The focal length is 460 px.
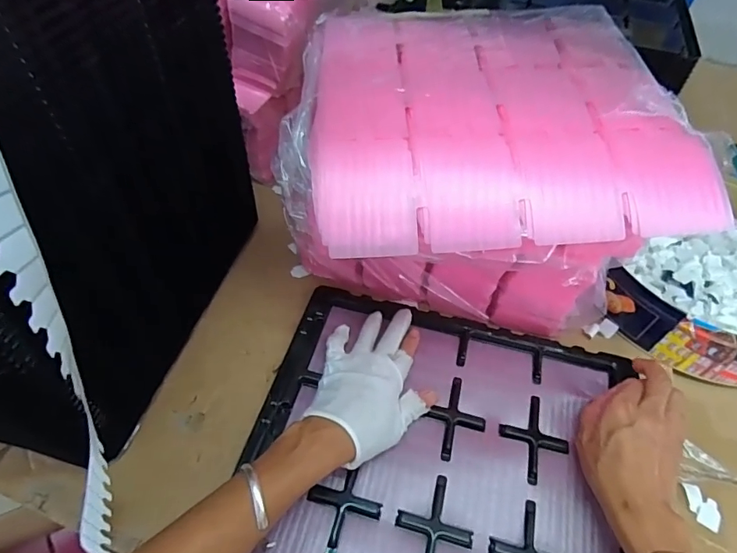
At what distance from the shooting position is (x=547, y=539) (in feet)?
1.319

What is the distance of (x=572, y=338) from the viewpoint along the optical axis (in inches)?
20.54

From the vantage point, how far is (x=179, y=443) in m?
0.446

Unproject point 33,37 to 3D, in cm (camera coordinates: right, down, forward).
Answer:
(-18.3, -13.1, 25.2)

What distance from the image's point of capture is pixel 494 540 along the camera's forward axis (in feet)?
1.314

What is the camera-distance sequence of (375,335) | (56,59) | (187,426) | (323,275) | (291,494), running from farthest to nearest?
(323,275) > (375,335) > (187,426) > (291,494) > (56,59)

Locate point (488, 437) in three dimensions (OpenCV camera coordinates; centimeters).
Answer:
(11.9, 15.9, 45.6)

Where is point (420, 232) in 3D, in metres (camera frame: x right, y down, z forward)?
(0.043, -0.036, 0.374)

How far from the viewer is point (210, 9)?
1.325 ft

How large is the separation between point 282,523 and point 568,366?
1.085 ft

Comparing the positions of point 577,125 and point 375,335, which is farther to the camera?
point 375,335

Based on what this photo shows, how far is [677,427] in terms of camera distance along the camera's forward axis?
421mm

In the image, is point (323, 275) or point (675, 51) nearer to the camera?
point (323, 275)

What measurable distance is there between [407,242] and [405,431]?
197 millimetres

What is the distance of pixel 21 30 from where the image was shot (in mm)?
245

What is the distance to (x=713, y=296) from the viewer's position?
54.1cm

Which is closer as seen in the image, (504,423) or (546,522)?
(546,522)

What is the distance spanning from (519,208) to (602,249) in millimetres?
137

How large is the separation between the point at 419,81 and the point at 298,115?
11.8cm

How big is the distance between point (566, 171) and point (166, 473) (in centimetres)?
44.0

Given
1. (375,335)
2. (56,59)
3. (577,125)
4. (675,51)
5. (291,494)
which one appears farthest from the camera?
(675,51)

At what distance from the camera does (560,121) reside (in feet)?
1.310

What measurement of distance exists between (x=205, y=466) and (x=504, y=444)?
0.287m
